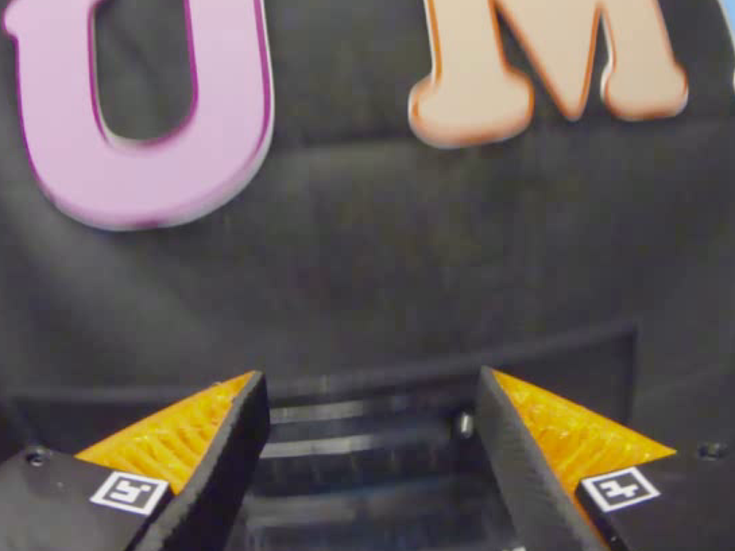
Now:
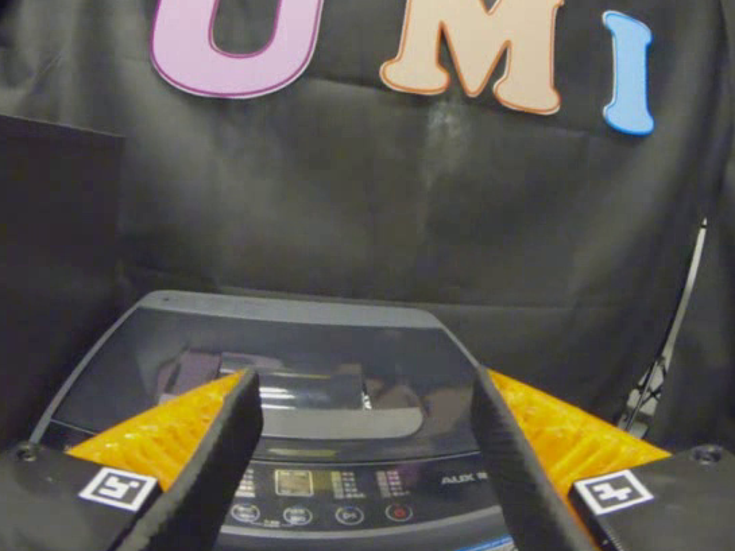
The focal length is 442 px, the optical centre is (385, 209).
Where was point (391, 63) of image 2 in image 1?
[425, 89]
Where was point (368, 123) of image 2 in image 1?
[411, 205]
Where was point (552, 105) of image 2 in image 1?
[680, 94]
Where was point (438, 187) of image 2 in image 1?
[555, 275]
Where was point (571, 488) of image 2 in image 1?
on the gripper
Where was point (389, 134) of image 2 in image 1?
[450, 213]
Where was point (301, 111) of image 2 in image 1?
[288, 215]
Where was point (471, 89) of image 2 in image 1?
[570, 101]
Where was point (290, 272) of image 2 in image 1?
hidden
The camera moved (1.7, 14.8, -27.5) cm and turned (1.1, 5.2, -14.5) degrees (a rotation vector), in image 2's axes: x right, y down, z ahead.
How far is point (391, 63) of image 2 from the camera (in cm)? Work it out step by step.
In image 1: (425, 89)
Lens distortion: too large to triangulate
Depth ≈ 61.8 cm
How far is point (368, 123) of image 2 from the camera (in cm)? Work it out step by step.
In image 1: (411, 205)
Lens distortion: too large to triangulate
Depth ≈ 63.4 cm
